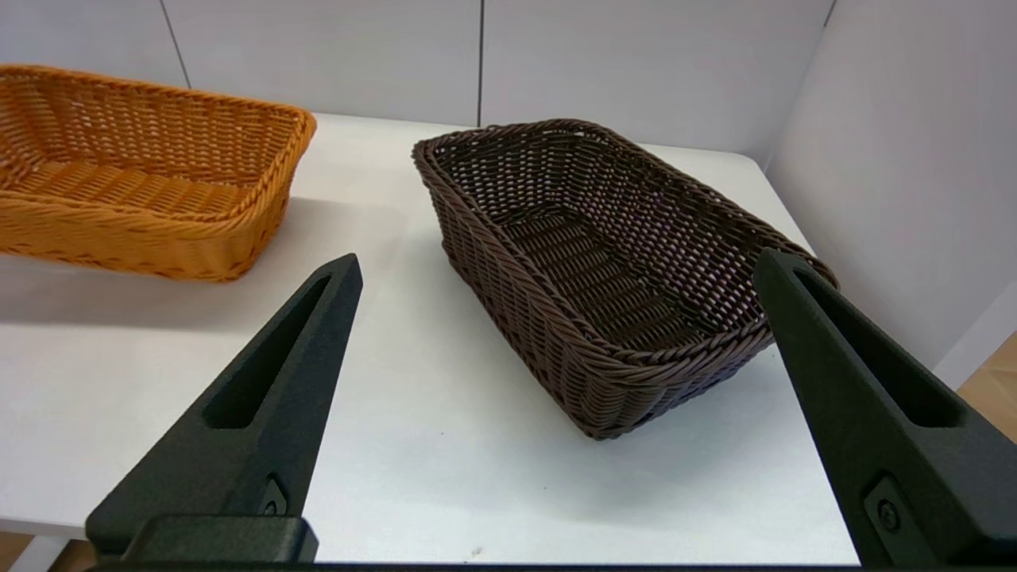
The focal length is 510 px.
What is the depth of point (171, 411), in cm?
32.1
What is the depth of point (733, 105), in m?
0.632
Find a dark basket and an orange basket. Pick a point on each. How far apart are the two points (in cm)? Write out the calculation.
Dark basket: pixel (604, 262), depth ≈ 45.2 cm
Orange basket: pixel (136, 183), depth ≈ 48.7 cm
Gap across the image ≈ 44.7 cm
Depth gap = 48.7 - 45.2 = 3.5 cm
Straight-line distance = √(gap across the image² + depth gap²) = √(44.7² + 3.5²) = 44.8 cm
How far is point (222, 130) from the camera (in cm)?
47.0
